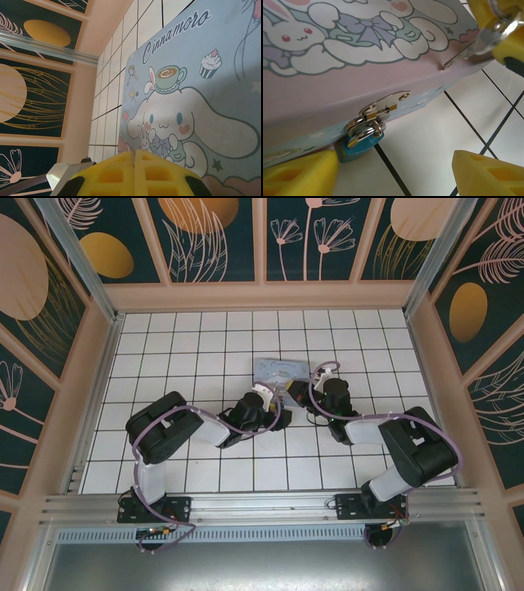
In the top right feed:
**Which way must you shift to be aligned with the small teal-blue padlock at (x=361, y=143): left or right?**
left

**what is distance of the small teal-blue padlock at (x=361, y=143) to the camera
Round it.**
10 centimetres

